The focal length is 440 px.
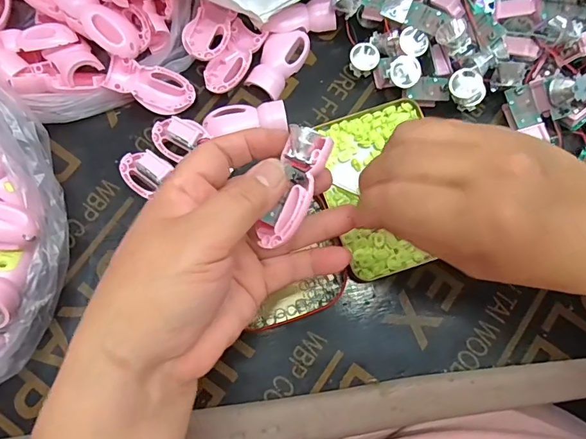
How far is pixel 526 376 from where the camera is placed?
1.034 ft

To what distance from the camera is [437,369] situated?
32.3 centimetres

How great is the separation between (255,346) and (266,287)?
0.093 metres

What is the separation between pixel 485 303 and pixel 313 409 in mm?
150

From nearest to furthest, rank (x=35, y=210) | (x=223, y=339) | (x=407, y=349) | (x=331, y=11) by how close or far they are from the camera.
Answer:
(x=223, y=339) < (x=35, y=210) < (x=407, y=349) < (x=331, y=11)

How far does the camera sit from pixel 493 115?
1.206 feet

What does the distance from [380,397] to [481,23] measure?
0.967 ft

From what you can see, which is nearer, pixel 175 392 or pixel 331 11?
pixel 175 392

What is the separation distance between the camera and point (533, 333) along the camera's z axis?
328 millimetres

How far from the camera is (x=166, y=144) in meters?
0.345

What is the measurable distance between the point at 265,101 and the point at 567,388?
1.025 feet

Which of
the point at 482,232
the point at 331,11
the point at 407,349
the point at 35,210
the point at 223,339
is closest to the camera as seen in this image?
the point at 482,232

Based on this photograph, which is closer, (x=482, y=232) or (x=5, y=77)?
(x=482, y=232)

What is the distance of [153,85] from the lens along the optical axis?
0.352m

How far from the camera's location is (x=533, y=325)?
0.329 meters

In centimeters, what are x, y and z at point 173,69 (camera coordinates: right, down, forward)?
(-9.7, -12.2, 36.0)

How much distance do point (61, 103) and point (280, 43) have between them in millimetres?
177

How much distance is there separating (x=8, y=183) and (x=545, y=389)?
1.304ft

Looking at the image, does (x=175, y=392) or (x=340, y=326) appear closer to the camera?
(x=175, y=392)

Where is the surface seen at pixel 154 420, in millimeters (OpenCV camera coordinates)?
(-64, 94, 205)

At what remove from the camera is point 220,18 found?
14.32 inches

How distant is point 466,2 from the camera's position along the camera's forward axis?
0.336 metres

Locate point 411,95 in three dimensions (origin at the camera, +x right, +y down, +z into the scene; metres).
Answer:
(0.093, -0.098, 0.349)
